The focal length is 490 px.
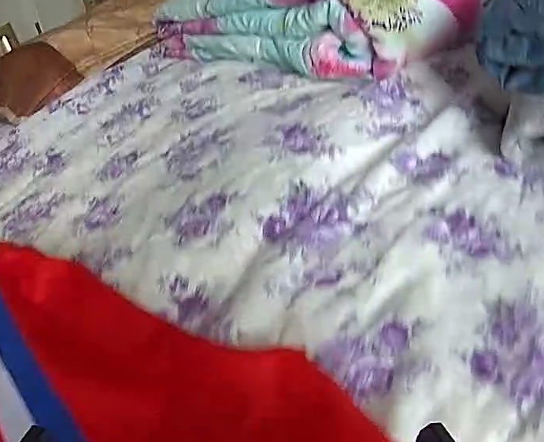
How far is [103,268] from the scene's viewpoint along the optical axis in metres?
0.283

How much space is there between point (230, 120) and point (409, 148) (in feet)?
0.550

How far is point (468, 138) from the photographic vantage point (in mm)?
340

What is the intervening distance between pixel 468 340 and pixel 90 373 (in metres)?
0.179

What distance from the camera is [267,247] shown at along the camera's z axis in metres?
0.283

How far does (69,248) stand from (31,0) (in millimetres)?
1529

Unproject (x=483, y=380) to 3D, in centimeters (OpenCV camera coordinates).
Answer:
(9.1, 6.4, 18.4)

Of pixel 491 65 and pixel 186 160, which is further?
pixel 186 160

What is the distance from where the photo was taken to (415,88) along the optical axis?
0.404 meters

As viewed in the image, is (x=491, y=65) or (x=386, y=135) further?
(x=386, y=135)

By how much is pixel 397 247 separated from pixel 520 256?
0.069 m

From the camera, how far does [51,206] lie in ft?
1.274

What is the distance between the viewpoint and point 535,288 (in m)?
0.216

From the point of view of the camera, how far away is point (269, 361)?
202 millimetres

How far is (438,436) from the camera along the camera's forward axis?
0.096 meters

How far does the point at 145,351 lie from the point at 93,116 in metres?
0.400

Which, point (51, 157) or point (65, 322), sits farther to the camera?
point (51, 157)

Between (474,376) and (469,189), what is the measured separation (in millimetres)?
139

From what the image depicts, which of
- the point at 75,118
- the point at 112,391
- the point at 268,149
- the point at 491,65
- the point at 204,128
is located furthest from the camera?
the point at 75,118

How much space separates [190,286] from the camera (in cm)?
26.7

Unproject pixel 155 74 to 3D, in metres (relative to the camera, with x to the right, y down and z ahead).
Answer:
(-0.146, -0.192, 0.596)

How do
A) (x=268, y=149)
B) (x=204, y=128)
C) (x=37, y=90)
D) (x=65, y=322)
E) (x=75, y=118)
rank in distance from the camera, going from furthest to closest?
(x=37, y=90), (x=75, y=118), (x=204, y=128), (x=268, y=149), (x=65, y=322)

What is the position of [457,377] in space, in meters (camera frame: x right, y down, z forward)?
(0.080, 0.064, 0.189)
